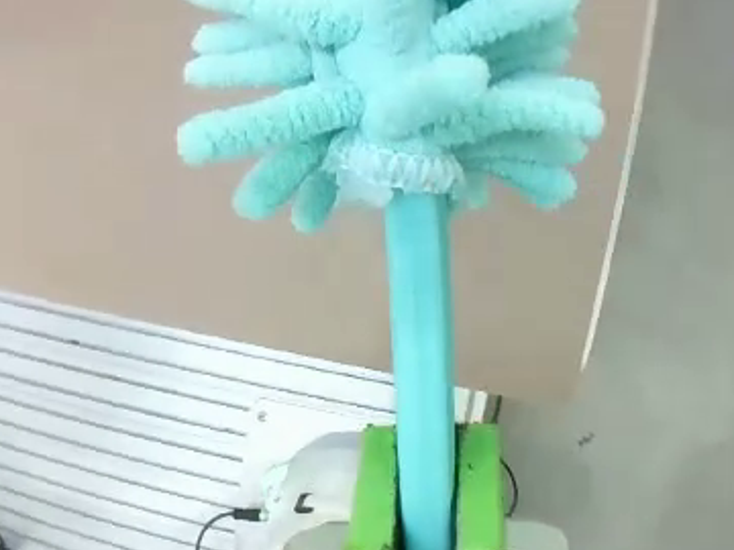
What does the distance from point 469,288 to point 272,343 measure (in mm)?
171

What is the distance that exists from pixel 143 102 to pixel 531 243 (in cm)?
34.5

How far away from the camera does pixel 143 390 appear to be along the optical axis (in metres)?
0.780

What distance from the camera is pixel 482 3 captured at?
0.334 ft

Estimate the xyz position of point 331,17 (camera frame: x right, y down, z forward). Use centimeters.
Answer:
(-0.5, -3.7, 10.1)

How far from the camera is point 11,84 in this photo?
0.609m

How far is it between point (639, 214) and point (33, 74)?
3.869 feet

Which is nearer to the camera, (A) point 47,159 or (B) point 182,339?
(A) point 47,159

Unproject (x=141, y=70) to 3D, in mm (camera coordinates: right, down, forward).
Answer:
(-194, -175, 595)

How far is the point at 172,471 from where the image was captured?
0.788m

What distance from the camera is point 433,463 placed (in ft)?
0.372

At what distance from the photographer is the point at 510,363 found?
0.594 metres

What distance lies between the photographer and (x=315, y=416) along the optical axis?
2.493 feet

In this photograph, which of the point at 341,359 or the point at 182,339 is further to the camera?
the point at 182,339

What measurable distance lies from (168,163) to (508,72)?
1.747 ft

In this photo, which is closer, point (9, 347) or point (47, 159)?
point (47, 159)

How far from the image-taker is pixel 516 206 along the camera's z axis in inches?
22.77

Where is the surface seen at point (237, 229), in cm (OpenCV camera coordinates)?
(-10.8, -3.8, 60.4)

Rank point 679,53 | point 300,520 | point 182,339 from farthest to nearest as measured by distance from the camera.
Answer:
point 679,53
point 182,339
point 300,520

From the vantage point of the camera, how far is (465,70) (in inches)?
3.77

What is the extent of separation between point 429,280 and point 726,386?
1545mm

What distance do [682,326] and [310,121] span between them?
58.60 inches

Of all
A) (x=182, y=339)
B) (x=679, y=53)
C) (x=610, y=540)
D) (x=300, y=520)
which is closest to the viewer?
(x=300, y=520)
